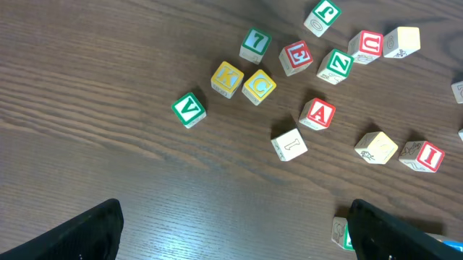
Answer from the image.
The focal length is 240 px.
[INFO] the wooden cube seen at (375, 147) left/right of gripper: Right.
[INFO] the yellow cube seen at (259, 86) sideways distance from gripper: 3.2 centimeters right.
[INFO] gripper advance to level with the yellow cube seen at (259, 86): 20.7 centimeters.
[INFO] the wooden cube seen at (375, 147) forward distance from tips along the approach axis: 17.7 centimeters.
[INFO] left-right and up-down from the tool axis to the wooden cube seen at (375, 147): 17.4 centimeters right and 7.2 centimeters down.
